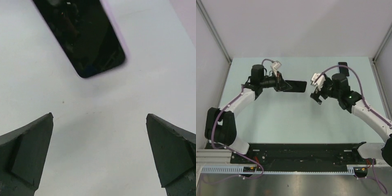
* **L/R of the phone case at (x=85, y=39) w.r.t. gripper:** left
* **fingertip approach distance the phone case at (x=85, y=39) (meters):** 0.087
